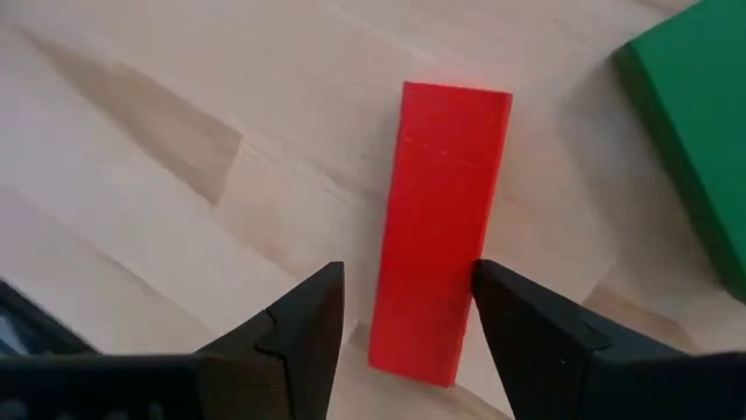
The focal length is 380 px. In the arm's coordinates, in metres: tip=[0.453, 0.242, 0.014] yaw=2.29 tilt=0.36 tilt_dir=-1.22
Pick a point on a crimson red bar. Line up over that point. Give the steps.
Crimson red bar: at (445, 222)
Spot straight below the gripper: (419, 272)
Offset right in the image ≈ 0.007 m
Offset up in the image ≈ 0.015 m
Image right, in the arm's axes = (cos(yaw), sin(yaw)) = (cos(2.29), sin(2.29)) = (-0.659, 0.752)
Image up, in the arm's axes = (-sin(yaw), cos(yaw)) = (-0.752, -0.659)
Move = offset right × image right + offset up × image up = 0.007 × (-0.659, 0.752) + 0.015 × (-0.752, -0.659) = (-0.016, -0.005) m
Goal = tip + move = (0.453, 0.242) + (-0.016, -0.005) = (0.437, 0.237) m
Length of the move = √((-0.016)² + (-0.005)²) = 0.017 m
Already lined up (within 0.02 m)? 0.017 < 0.02, so yes
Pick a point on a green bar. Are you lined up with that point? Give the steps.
Green bar: at (699, 140)
Spot straight below the gripper: (419, 272)
Offset right in the image ≈ 0.066 m
Offset up in the image ≈ 0.039 m
Image right, in the arm's axes = (cos(yaw), sin(yaw)) = (cos(2.29), sin(2.29)) = (-0.659, 0.752)
Image up, in the arm's axes = (-sin(yaw), cos(yaw)) = (-0.752, -0.659)
Move = offset right × image right + offset up × image up = 0.066 × (-0.659, 0.752) + 0.039 × (-0.752, -0.659) = (-0.073, 0.024) m
Goal = tip + move = (0.453, 0.242) + (-0.073, 0.024) = (0.380, 0.266) m
Length of the move = √((-0.073)² + 0.024²) = 0.077 m
Lined up (within 0.02 m)? 0.077 ≥ 0.02, so no
